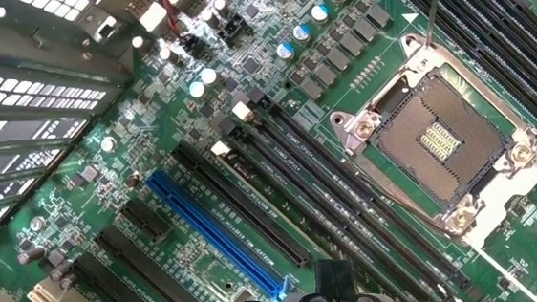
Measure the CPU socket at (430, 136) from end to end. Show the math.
True size ≈ 8.7 cm
Edge pixels: (380, 89), (505, 205)
Apparent size = √((505 − 380)² + (205 − 89)²) = 171 px
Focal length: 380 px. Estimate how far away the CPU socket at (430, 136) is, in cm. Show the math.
Distance from the camera = focal length × true size ÷ apparent size = 380 × 8.7 ÷ 171 = 19.3 cm
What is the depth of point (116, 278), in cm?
20.3
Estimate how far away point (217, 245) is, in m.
0.193
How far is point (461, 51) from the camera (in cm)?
20.0
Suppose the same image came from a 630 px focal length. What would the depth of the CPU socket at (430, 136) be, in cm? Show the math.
Distance from the camera = focal length × true size ÷ apparent size = 630 × 8.7 ÷ 171 = 32.1 cm
